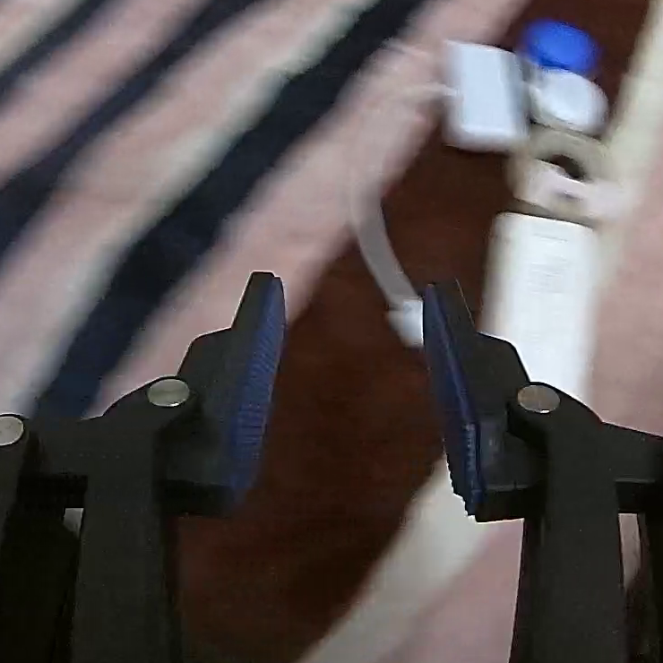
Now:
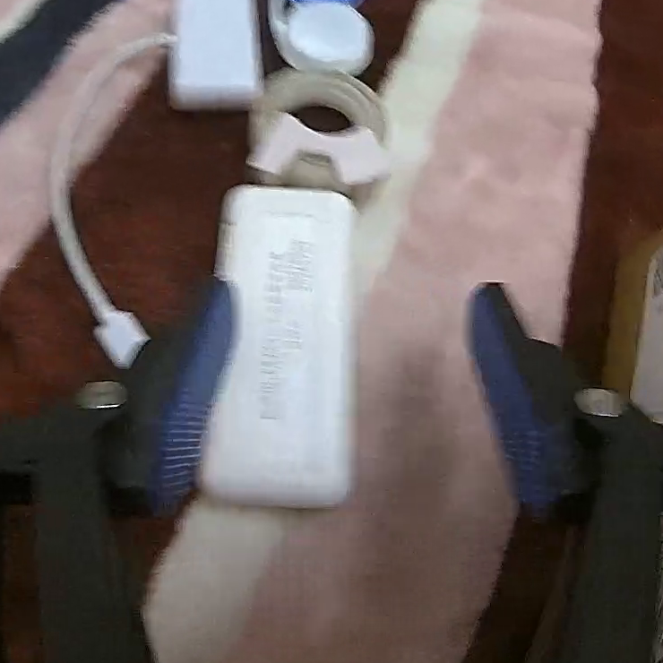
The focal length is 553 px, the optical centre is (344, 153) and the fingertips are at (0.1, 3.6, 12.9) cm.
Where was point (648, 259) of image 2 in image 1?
out of view
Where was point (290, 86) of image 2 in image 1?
[544, 140]
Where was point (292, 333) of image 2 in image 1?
[550, 324]
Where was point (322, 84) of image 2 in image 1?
[568, 141]
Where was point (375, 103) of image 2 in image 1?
[606, 159]
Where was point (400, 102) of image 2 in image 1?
[619, 160]
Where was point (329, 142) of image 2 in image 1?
[578, 187]
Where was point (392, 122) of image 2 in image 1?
[615, 175]
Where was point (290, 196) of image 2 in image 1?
[549, 224]
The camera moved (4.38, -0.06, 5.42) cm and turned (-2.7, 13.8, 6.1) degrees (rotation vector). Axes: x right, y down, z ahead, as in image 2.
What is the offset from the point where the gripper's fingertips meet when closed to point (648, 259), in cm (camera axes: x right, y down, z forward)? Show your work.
Match in image 1: out of view, so can't triangulate
Depth ≈ 14.6 cm
Right of the camera ≈ 9.1 cm
Down from the camera ≈ 3.2 cm
Offset = (right, down, depth) - fingertips = (9.1, 3.2, 14.6) - (0.1, 3.6, 12.9) = (9.0, -0.4, 1.7) cm
Is that point where the fingertips would close? no
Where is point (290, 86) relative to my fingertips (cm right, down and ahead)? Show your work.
Match in image 1: (544, 140)
Lens distortion: too large to triangulate
Depth ≈ 17.5 cm
Right of the camera = (x - centre x) * depth / focal length = (290 - 344) * 17.5 / 553 = -1.7 cm
Down from the camera = (y - centre y) * depth / focal length = (86 - 153) * 17.5 / 553 = -2.1 cm
Offset = (right, down, depth) - fingertips = (-1.7, -2.1, 17.5) - (0.1, 3.6, 12.9) = (-1.8, -5.7, 4.6) cm
Is that point where the fingertips would close? no
